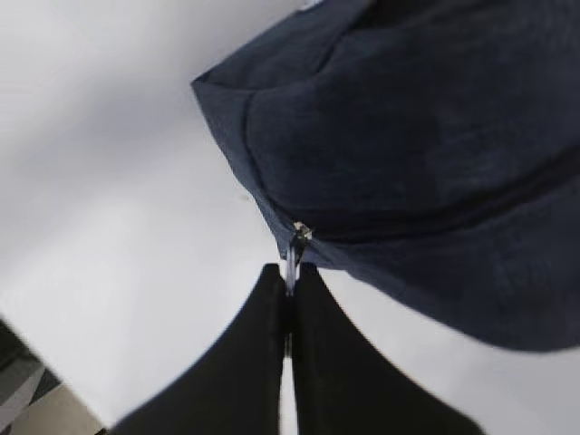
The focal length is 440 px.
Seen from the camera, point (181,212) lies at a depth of 10.6in.
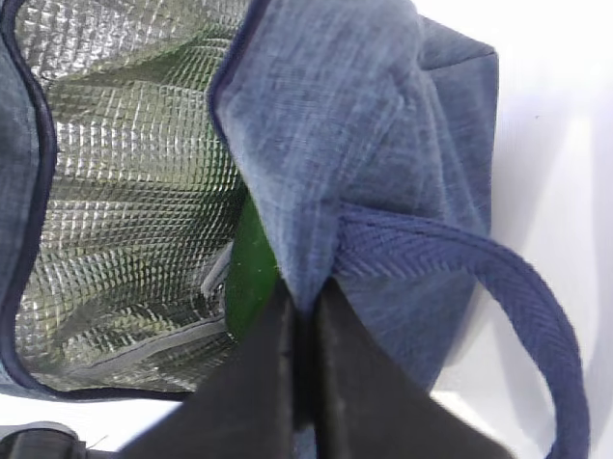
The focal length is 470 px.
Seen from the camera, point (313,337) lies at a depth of 3.9in.
